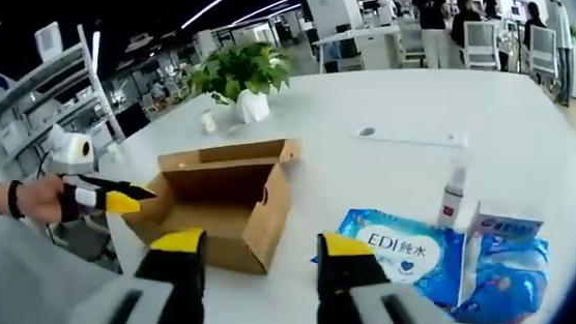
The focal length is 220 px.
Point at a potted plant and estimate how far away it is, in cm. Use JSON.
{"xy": [238, 75], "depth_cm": 71.2}
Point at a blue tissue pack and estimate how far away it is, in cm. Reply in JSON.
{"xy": [419, 254], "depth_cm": 16.7}
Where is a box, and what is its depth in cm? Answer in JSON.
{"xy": [229, 190], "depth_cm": 41.5}
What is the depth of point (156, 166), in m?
0.751
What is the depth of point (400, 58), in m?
2.605
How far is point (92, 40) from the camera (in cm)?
311.5
